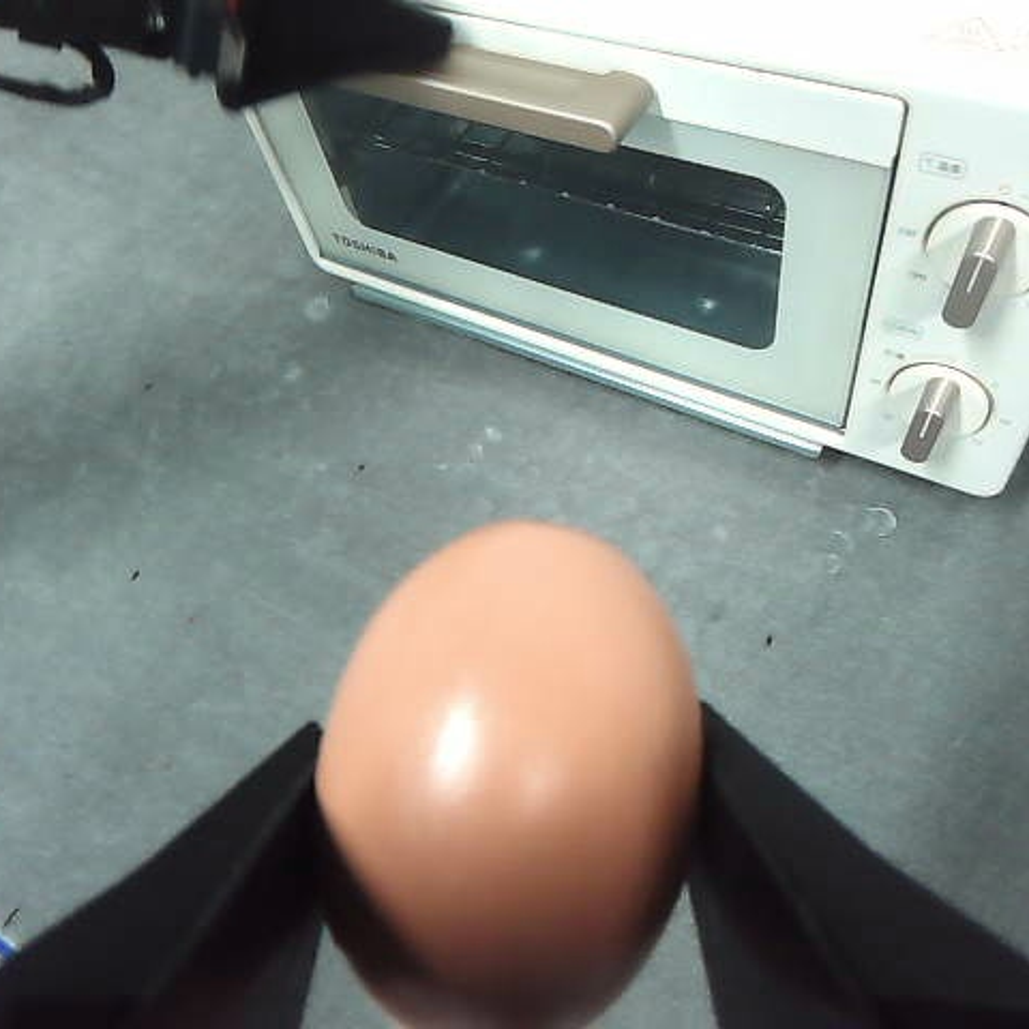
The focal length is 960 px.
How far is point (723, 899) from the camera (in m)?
0.096
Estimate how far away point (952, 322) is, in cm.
30.5
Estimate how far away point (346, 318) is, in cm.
54.7
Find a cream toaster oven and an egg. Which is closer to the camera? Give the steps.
Cream toaster oven: pixel (815, 226), depth: about 33.1 cm
Egg: pixel (511, 759), depth: about 9.0 cm
Compare the depths: 9.0 < 33.1
Closer to the camera: egg
